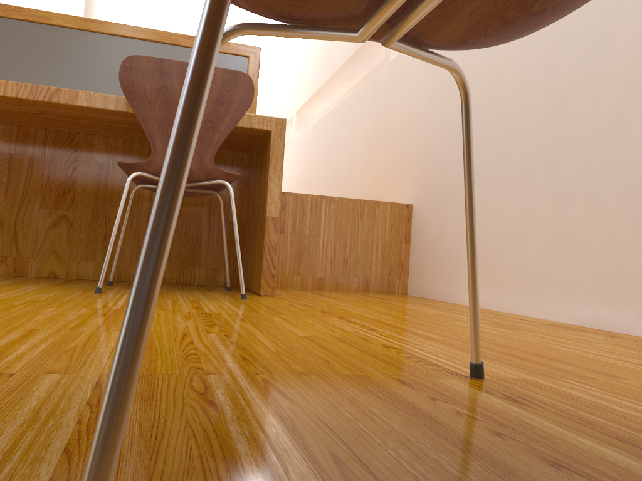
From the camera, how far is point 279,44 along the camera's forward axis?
22.3 ft

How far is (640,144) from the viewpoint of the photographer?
135cm

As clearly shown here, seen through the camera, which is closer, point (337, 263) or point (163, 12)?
point (337, 263)

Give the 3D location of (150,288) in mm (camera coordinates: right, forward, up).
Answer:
(-74, 241, -21)

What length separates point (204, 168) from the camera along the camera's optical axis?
1679 millimetres

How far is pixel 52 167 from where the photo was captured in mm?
2099

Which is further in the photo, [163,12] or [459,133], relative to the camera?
[163,12]

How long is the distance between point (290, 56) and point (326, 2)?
591 centimetres

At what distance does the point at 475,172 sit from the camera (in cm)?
206

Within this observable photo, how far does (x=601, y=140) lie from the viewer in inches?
57.8

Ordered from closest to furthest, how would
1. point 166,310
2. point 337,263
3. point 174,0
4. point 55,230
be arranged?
point 166,310 < point 55,230 < point 337,263 < point 174,0

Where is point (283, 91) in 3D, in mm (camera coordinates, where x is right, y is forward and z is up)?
(-382, 5701, 1527)

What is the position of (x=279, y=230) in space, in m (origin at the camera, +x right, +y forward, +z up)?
(-0.18, 2.38, 0.04)

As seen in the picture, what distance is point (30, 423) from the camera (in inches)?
15.8

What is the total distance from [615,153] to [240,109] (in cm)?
105

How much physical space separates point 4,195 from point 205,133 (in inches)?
36.4

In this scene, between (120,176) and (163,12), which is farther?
(163,12)

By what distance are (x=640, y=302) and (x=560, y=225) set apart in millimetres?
348

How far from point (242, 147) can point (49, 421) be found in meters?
1.86

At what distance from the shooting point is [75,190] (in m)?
2.12

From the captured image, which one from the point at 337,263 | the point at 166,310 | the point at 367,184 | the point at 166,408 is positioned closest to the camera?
the point at 166,408

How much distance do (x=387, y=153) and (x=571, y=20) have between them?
4.40 feet

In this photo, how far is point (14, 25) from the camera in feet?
6.93
